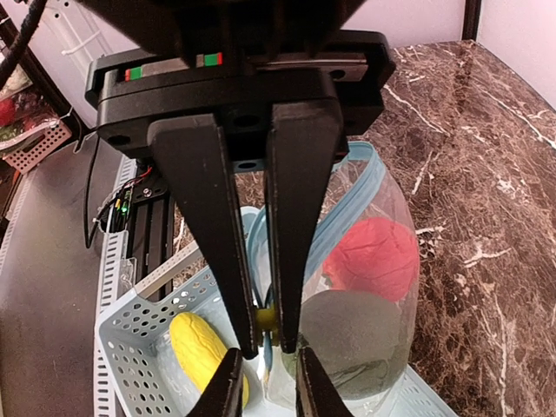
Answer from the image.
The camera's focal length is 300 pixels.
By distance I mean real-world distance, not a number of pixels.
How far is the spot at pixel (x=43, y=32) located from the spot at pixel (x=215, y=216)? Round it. Best guess: 0.69 meters.
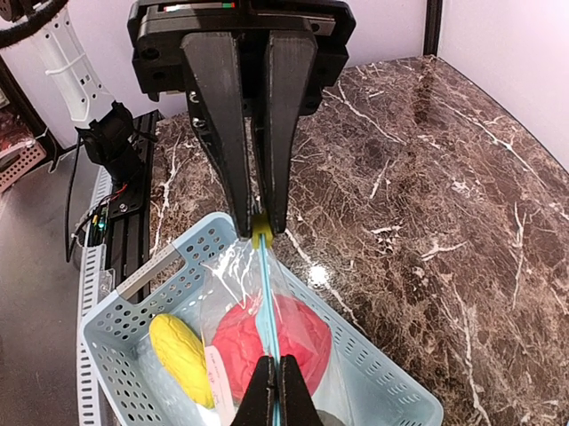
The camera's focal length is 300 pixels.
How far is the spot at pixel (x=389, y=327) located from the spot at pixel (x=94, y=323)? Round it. Best guess: 0.32 meters.
